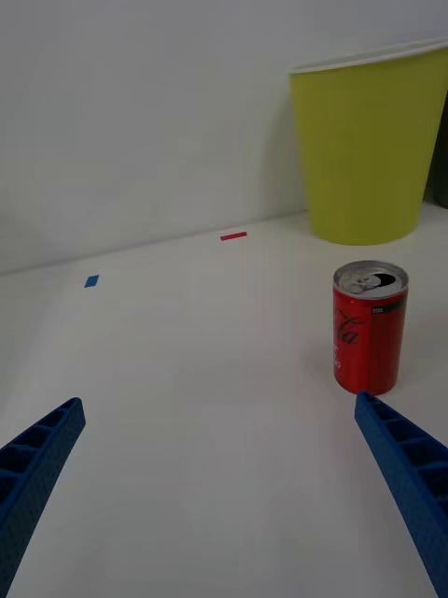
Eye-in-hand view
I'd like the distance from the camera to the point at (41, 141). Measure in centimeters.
55.9
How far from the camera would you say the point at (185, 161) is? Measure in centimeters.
59.7
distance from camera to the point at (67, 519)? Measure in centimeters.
26.0
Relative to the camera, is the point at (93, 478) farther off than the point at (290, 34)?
no
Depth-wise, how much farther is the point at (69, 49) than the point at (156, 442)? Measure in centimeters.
20.1
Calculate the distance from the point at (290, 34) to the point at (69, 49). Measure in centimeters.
31.2
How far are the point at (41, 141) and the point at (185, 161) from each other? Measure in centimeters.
22.1
